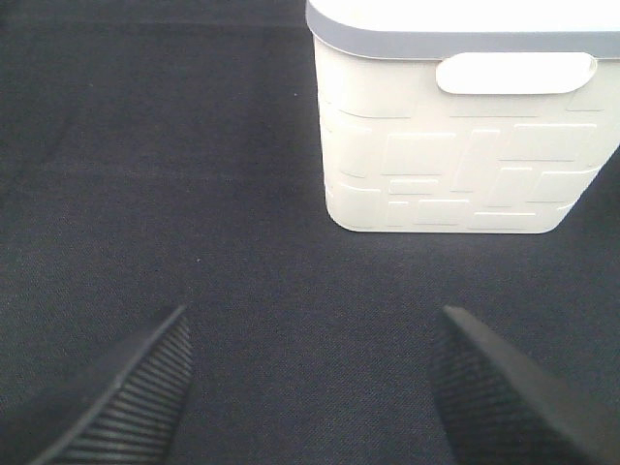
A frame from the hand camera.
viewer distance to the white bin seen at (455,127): 33.6 cm.
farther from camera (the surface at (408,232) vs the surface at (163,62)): The surface at (163,62).
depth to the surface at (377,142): 35.1 cm.
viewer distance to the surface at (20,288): 41.2 cm.
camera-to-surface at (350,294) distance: 40.9 cm.
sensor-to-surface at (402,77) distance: 30.4 cm.
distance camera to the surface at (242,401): 35.4 cm.
